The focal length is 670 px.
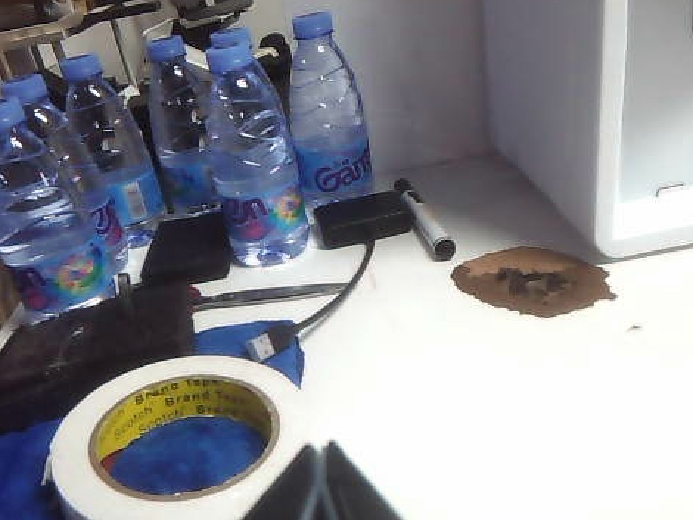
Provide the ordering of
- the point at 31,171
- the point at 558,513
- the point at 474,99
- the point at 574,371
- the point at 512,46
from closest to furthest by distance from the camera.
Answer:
1. the point at 558,513
2. the point at 574,371
3. the point at 31,171
4. the point at 512,46
5. the point at 474,99

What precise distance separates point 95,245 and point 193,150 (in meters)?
0.150

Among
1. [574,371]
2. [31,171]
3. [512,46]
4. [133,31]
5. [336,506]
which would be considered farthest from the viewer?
[133,31]

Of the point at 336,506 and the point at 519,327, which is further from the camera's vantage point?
the point at 519,327

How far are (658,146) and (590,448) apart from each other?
240 mm

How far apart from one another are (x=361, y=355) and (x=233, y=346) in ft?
0.256

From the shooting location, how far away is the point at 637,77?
0.421 metres

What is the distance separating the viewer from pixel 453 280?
18.35 inches

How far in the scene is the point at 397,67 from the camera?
0.634 m

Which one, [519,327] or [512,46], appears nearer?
[519,327]

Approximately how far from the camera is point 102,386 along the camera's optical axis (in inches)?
13.00

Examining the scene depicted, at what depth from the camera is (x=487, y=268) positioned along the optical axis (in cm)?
47.3

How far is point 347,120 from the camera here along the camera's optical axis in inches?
22.27

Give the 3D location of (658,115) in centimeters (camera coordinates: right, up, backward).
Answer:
(20.0, 9.2, -44.8)

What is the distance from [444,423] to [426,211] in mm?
240

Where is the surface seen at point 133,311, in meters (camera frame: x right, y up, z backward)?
(-0.125, -0.030, -0.388)

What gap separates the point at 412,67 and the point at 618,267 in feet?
0.944

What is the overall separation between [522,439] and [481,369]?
0.059 metres

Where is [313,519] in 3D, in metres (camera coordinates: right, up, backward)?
(-0.004, -0.031, -0.078)

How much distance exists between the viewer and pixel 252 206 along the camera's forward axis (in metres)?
0.516

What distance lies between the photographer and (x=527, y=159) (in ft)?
1.840

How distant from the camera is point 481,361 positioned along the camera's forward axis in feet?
1.250
